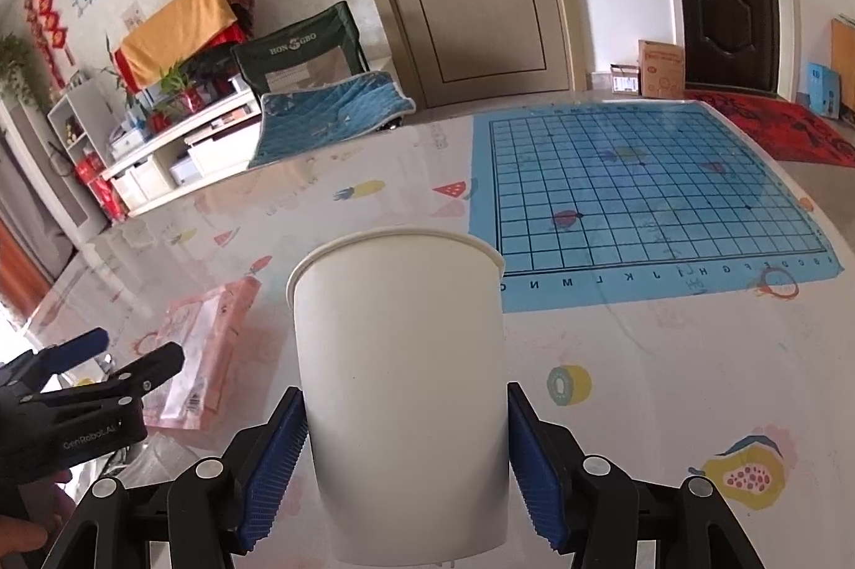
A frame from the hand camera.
Question: Measure the white paper cup located at (398, 326) to the pink box located at (205, 323), straight line.
(A) 10 in
(B) 17 in
Answer: (A)

Question: What's the minimum gripper opening that fits around the white paper cup?
(A) 1 in
(B) 2 in
Answer: (B)

Question: Depth-wise, the pink box or the white paper cup: which comes first?
(A) the white paper cup
(B) the pink box
Answer: (A)

